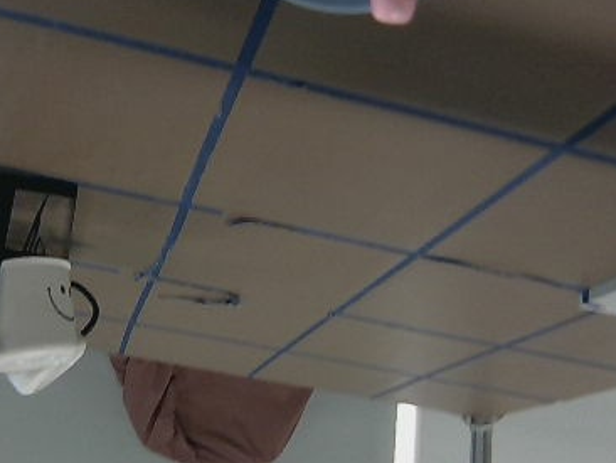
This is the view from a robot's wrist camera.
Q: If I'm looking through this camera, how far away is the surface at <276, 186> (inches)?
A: 26.5 in
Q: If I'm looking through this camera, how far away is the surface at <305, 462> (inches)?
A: 93.9 in
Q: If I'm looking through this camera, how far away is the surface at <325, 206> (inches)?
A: 27.7 in
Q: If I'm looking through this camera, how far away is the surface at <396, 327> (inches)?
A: 41.4 in
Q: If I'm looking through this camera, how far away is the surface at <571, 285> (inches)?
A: 32.9 in
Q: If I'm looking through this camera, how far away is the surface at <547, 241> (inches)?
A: 28.9 in
